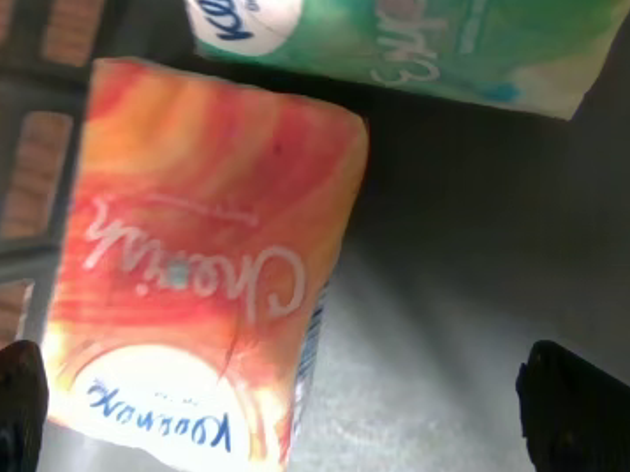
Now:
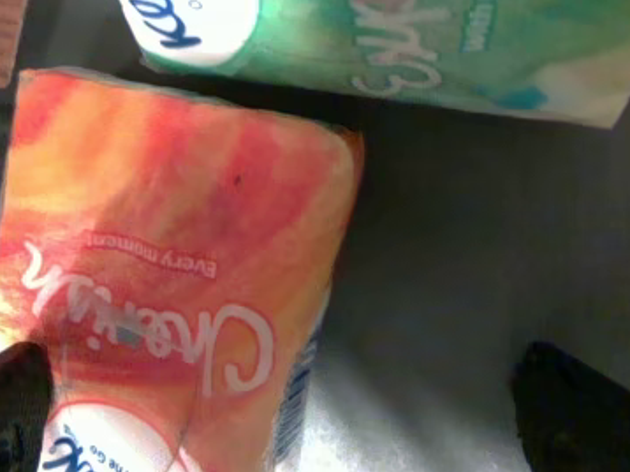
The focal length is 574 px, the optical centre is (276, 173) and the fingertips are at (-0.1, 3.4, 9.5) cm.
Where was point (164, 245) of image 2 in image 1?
[215, 201]
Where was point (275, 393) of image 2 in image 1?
[305, 317]
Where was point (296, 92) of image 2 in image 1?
[323, 81]
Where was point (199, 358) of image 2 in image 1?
[241, 292]
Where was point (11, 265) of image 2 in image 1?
[79, 219]
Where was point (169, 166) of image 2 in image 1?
[222, 137]
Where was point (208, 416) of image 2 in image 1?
[252, 338]
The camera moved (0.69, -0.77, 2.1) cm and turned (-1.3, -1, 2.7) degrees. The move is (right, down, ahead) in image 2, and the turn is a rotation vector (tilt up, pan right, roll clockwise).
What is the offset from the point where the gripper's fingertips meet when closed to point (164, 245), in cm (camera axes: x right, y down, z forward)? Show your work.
In image 1: (215, 201)
Lens distortion: small
Corrected for the turn = (215, 201) rotated by (1.3, 1, -2.7) degrees = (226, 191)
Disparity in x = 226 − 164 = 62 px
Pixels from centre = 226 − 276 = -50 px
Depth = (focal length × move right − pixels from centre × move ahead) ÷ disparity = (574 × 0.69 − (-50) × 2.1) ÷ 62 = (396.06 − (-105)) ÷ 62 = 501.06 ÷ 62 = 8.1 cm
Right of the camera = (x − centre x) × depth ÷ focal length = (164 − 276) × 8.1 ÷ 574 = -1.6 cm
Down from the camera = (y − centre y) × depth ÷ focal length = (245 − 173) × 8.1 ÷ 574 = 1.0 cm
Offset = (right, down, depth) − fingertips = (-1.6, 1.0, 8.1) − (-0.1, 3.4, 9.5) = (-1.5, -2.4, -1.4) cm
Between the fingers? no
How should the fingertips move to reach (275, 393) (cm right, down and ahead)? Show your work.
In image 1: (305, 317)
Lens distortion: small
Corrected for the turn = (305, 317) rotated by (1.3, 1, -2.7) degrees = (321, 302)
Disparity in y = 302 − 393 = -91 px
Pixels from centre = 302 − 173 = 129 px
Depth = (focal length × move down − pixels from centre × move ahead) ÷ disparity = (574 × (-0.77) − 129 × 2.1) ÷ (-91) = (-441.98 − 270.9) ÷ (-91) = -712.88 ÷ (-91) = 7.8 cm
Right of the camera = (x − centre x) × depth ÷ focal length = (275 − 276) × 7.8 ÷ 574 = 0.0 cm
Down from the camera = (y − centre y) × depth ÷ focal length = (393 − 173) × 7.8 ÷ 574 = 3.0 cm
Offset = (right, down, depth) − fingertips = (0.0, 3.0, 7.8) − (-0.1, 3.4, 9.5) = (0.1, -0.4, -1.7) cm
Between the fingers? maybe
